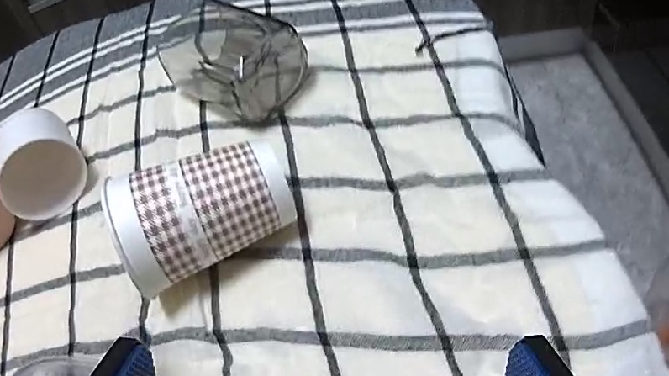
[request] If I drag the white cup near (39, 160) straight toward the plaid paper cup near (179, 216), which way does it move in the image, left or right?
[reply] Right
[request] To get the white cup near (39, 160) more centred, should the arm rotate the camera a bit left?
[reply] Yes
